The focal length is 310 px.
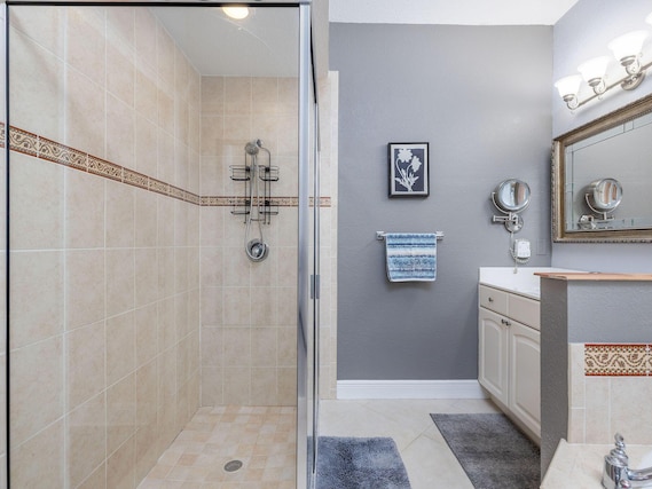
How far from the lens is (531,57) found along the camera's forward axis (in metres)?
2.22

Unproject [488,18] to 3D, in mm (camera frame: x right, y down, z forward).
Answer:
(1132, -1569, 2148)

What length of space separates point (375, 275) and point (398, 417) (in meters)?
0.91

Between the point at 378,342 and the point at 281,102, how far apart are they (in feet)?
5.54

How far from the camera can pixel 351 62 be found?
2192mm

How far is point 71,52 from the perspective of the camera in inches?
40.1

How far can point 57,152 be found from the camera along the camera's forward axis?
100cm

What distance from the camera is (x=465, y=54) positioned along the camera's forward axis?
221 cm

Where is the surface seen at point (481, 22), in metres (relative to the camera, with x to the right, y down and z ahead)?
(1.10, -1.57, 2.18)

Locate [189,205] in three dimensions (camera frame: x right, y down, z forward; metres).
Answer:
(-0.64, -0.18, 1.48)

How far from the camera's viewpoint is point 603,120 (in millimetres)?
1824

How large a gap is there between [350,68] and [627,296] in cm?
205

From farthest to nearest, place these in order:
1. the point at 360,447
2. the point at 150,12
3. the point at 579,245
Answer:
the point at 579,245
the point at 360,447
the point at 150,12

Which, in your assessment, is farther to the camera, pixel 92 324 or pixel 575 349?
pixel 92 324

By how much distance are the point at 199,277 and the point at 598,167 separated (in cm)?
238

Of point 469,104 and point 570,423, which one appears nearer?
point 570,423

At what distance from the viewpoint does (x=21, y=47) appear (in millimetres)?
888

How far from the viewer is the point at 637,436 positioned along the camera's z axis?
82 centimetres

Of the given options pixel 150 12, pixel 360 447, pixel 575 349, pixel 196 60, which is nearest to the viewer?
pixel 575 349

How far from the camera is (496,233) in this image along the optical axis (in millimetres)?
2212

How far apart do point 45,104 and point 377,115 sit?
5.94 feet

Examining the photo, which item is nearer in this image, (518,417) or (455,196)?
(518,417)

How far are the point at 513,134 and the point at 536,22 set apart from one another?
0.80m
